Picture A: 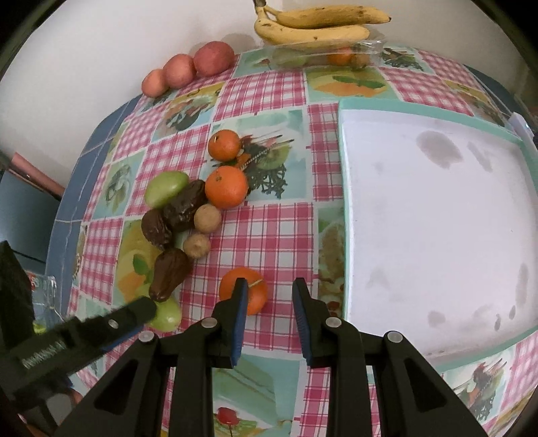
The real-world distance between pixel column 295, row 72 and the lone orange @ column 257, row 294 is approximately 30.2 centimeters.
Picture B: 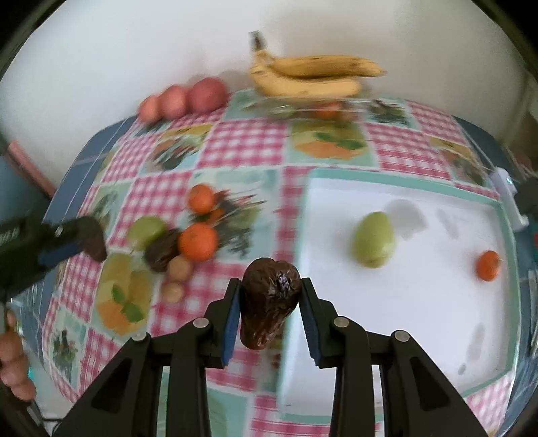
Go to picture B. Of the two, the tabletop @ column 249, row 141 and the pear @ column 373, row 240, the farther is the tabletop.
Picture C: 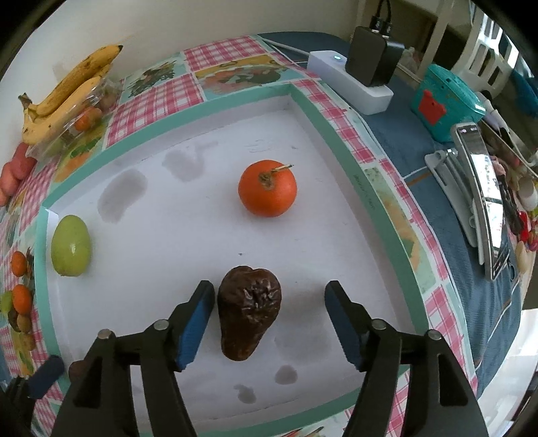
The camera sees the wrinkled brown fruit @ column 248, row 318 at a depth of 9.3 centimeters.
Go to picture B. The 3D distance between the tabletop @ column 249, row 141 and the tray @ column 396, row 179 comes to 20.1 centimeters.
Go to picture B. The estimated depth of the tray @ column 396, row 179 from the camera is 18.5 centimeters.
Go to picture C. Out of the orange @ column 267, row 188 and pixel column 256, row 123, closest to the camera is the orange @ column 267, row 188.
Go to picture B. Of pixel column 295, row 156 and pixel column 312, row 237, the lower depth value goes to pixel column 312, row 237.
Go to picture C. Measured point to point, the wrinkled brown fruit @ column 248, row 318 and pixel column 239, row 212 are 7.2 centimeters apart.
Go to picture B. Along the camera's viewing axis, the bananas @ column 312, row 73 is 24.0 centimeters out.
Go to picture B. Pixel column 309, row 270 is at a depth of 18.5 centimeters.
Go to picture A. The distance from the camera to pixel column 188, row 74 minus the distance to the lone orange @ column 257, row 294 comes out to 15.9 centimeters.
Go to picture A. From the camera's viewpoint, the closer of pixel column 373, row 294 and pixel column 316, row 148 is pixel column 373, row 294.
